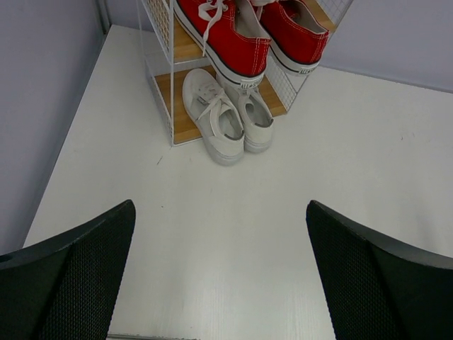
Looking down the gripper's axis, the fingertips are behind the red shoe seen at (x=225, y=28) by 12 inches.
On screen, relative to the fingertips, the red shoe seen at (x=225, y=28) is higher.
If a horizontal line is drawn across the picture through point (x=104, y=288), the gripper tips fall above it.
